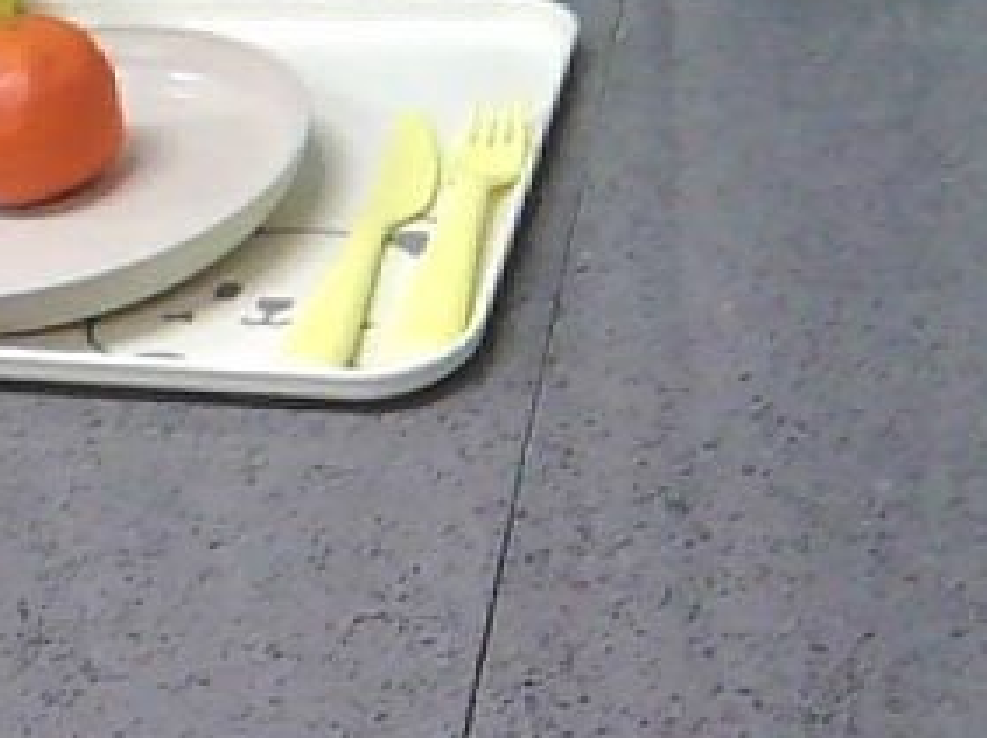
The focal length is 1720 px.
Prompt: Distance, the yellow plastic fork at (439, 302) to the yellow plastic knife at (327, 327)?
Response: 1.4 inches.

